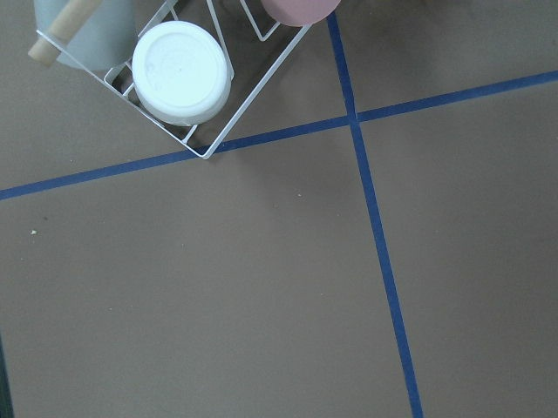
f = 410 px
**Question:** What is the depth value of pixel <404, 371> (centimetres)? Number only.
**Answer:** 39.3

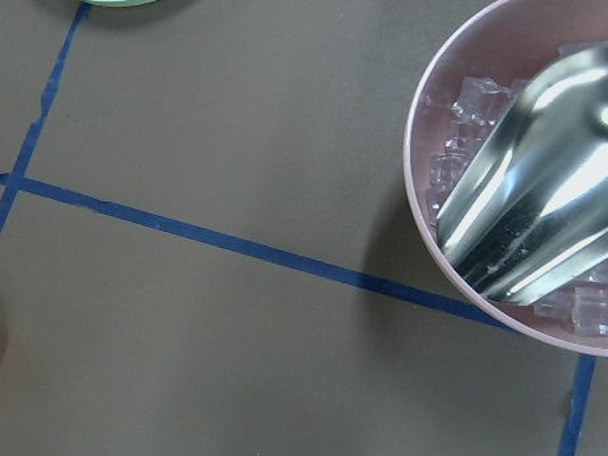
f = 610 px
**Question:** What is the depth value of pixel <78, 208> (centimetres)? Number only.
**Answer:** 42.5

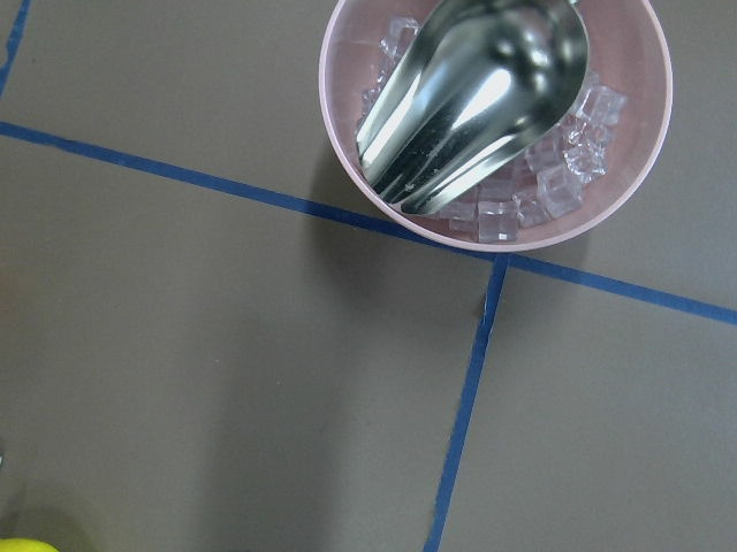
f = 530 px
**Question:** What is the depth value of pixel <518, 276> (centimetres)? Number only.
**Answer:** 38.7

